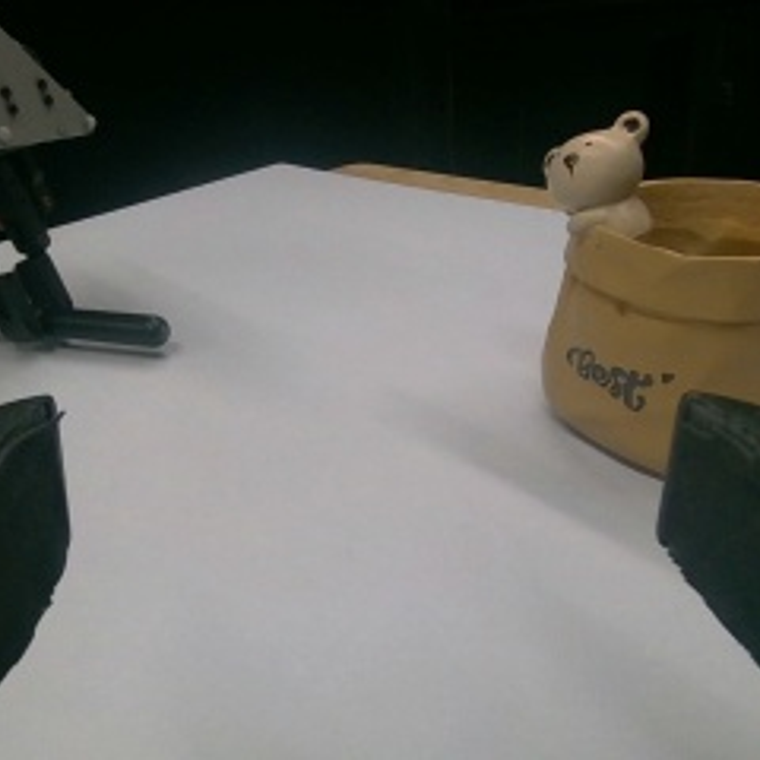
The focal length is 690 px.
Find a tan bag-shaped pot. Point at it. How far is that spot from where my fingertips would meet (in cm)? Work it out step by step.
Where the fingertips would meet: at (357, 419), depth ~ 11.2 cm
Tan bag-shaped pot: at (698, 305), depth ~ 18.7 cm
Forward = object depth - fingertip depth = 18.7 - 11.2 = 7.5 cm
Right of the fingertips ~ 9.9 cm
Down from the fingertips ~ -2.7 cm
Total distance = sqrt(forward**2 + right**2 + down**2) = sqrt(7.5**2 + 9.9**2 + (-2.7)**2) = 12.7 cm
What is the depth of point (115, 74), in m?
1.038
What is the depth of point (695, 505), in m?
0.086
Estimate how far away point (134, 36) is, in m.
1.041
